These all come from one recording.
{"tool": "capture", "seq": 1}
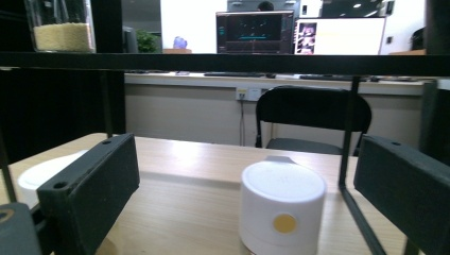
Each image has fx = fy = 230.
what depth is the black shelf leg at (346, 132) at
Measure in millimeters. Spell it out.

Three hundred eighty-three millimetres.

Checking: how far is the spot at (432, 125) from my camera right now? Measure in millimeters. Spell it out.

One thousand eighty-nine millimetres.

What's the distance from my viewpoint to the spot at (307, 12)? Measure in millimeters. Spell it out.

Four thousand one hundred sixteen millimetres.

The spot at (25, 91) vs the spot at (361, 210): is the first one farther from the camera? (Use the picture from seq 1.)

Yes.

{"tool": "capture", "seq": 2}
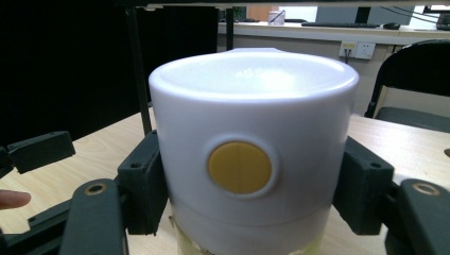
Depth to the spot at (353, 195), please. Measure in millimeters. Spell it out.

Sixty-eight millimetres.

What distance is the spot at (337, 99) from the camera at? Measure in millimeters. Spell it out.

Forty-four millimetres.

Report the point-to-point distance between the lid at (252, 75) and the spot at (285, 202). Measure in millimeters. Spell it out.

Twenty-nine millimetres.

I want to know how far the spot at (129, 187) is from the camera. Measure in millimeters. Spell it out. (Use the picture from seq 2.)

Sixty-four millimetres.

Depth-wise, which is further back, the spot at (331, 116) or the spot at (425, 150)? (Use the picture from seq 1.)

The spot at (425, 150).

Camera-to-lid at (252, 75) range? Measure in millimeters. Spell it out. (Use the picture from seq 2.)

Fifty-three millimetres.

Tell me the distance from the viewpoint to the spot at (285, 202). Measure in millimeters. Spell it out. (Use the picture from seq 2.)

Fifty millimetres.

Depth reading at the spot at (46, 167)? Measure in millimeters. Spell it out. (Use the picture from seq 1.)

One hundred seventy-seven millimetres.

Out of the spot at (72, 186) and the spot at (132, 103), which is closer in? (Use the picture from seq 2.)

The spot at (72, 186).

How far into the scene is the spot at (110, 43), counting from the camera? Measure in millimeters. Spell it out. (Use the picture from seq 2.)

One thousand two hundred two millimetres.

